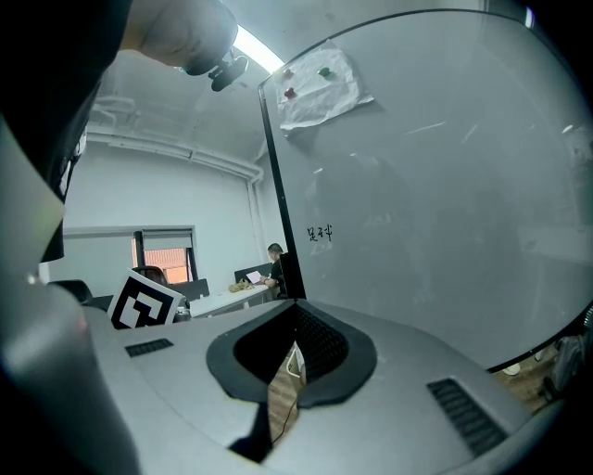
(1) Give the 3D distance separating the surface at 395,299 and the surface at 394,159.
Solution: 8 in
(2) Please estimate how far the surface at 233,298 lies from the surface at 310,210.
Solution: 66 in
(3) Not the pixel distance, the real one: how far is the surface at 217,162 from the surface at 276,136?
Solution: 95 in
